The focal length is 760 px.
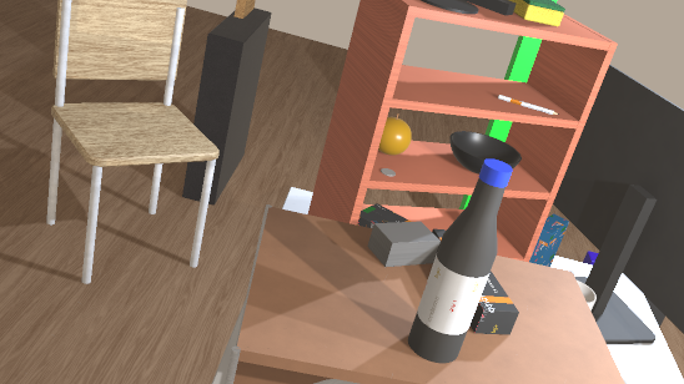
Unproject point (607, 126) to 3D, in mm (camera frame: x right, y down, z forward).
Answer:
(548, -136, 1548)

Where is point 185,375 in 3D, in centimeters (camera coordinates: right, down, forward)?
(-45.8, 53.9, 223.3)

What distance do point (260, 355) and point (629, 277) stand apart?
0.93 m

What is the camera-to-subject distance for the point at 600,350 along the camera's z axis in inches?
36.41

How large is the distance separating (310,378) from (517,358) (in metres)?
0.37

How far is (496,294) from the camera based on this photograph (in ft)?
3.01

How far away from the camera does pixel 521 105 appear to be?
1229mm

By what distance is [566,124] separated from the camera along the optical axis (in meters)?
1.23

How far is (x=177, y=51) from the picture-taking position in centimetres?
272.0

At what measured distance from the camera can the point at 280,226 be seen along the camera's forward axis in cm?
101.7

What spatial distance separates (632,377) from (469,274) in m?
0.75

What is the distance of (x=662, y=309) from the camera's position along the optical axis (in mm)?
1366

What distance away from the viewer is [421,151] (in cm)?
131.8
